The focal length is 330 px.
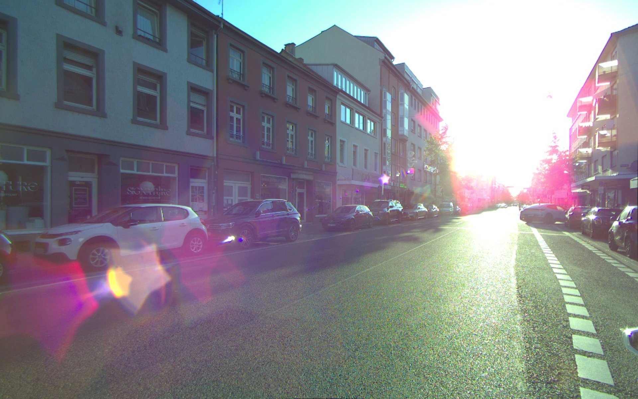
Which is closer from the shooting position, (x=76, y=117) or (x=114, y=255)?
(x=114, y=255)

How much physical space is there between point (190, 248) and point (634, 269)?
11.5m

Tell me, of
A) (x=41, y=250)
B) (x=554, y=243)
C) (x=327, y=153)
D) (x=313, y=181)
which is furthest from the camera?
(x=327, y=153)

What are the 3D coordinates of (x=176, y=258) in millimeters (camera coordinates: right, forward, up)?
(-3840, 8675, -1450)

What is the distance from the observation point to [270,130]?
1930 cm

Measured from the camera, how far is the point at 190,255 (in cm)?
921

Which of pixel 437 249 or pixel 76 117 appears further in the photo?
pixel 76 117

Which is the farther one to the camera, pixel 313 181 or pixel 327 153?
pixel 327 153

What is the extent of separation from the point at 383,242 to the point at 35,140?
446 inches

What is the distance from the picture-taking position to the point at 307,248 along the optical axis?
10200 mm

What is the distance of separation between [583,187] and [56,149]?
166ft

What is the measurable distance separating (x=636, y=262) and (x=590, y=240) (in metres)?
5.40

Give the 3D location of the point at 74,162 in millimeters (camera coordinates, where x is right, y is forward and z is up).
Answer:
(-8427, 11190, 1290)

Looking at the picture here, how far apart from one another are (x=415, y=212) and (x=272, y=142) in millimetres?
16062

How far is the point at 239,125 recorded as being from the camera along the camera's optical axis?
1733cm

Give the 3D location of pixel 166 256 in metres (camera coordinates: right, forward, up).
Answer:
(-4.28, 9.03, -1.44)

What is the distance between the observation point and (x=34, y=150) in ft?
32.8

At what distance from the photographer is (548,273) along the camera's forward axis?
283 inches

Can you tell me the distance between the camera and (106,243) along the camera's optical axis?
24.9ft

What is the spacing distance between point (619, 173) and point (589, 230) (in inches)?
725

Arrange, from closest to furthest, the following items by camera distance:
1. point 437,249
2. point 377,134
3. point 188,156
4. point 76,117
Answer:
1. point 437,249
2. point 76,117
3. point 188,156
4. point 377,134

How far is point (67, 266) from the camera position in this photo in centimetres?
767

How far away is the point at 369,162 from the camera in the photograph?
104 feet
